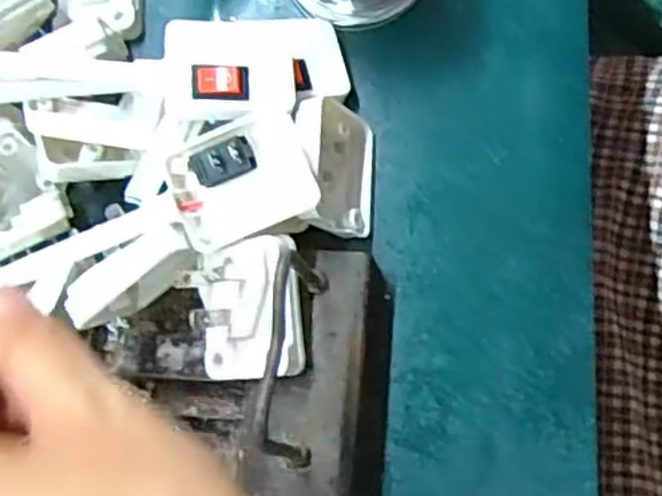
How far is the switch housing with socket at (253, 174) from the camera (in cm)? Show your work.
Edges: (175, 205), (304, 153)
Physical size ≈ 4.8 cm
Size in the image = √((304 - 175)² + (205 - 153)²) = 139 px
Focal length ≈ 780 px
Distance = focal length × physical size / size in the image = 780 × 4.8 / 139 = 26.9 cm
